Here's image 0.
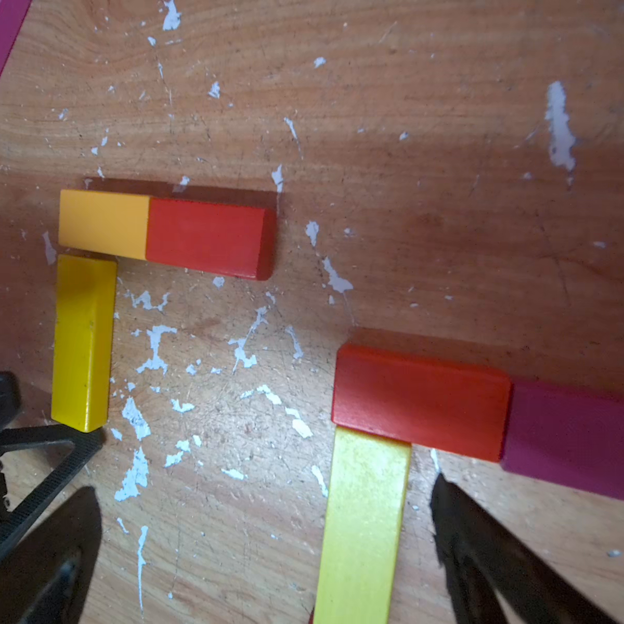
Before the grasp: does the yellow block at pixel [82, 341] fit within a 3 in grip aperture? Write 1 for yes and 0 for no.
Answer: 1
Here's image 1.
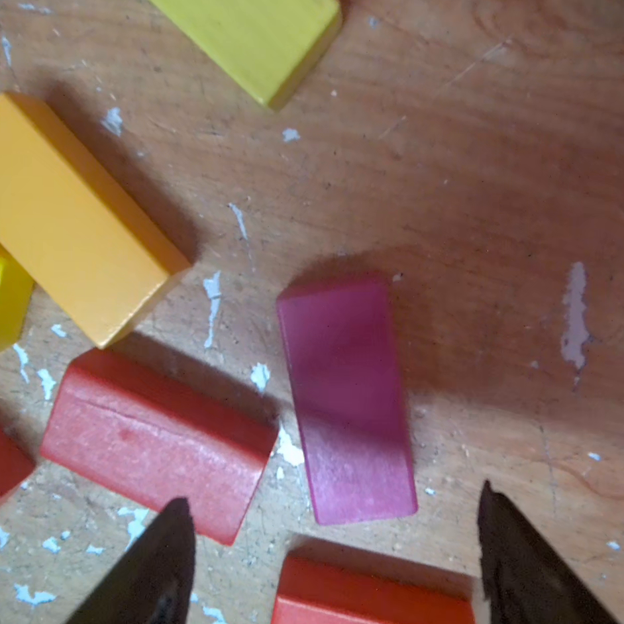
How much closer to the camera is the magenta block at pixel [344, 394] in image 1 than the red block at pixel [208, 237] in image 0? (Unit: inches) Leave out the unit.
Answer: 1.6
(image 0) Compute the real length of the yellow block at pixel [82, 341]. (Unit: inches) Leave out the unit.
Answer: 3.6
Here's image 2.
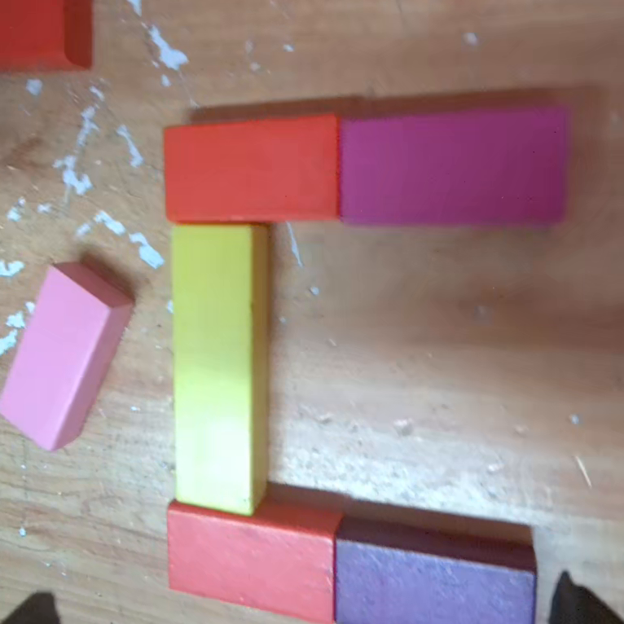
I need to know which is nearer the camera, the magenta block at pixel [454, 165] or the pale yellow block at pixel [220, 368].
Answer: magenta block
